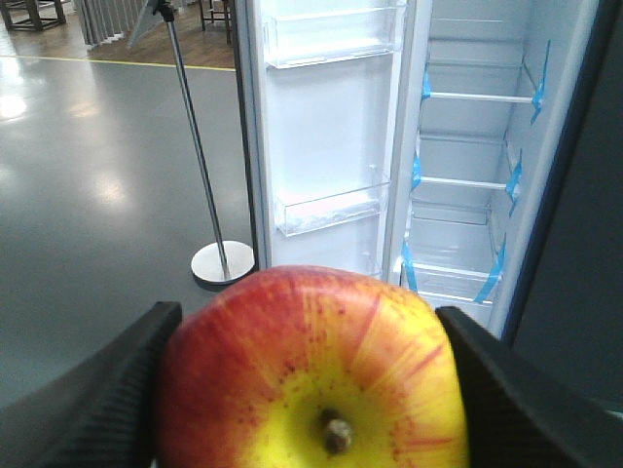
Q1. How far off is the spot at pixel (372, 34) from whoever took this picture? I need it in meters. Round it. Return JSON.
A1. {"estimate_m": 1.0}

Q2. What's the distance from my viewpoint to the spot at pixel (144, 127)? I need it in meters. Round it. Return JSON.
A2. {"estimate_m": 3.4}

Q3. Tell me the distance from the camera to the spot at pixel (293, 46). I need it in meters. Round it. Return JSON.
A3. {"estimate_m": 0.9}

